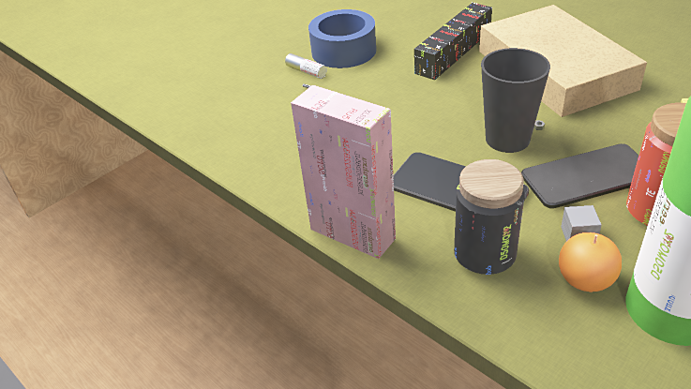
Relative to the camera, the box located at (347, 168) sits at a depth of 66.8 cm.
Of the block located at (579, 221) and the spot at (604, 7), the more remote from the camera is the spot at (604, 7).
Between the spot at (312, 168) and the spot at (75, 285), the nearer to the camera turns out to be the spot at (312, 168).
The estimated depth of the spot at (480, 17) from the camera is 104.5 cm.
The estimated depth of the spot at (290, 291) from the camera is 165.7 cm.
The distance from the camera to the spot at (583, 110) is 91.2 cm.
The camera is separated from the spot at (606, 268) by 63.9 cm.
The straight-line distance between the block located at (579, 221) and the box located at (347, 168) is 26.0 cm.
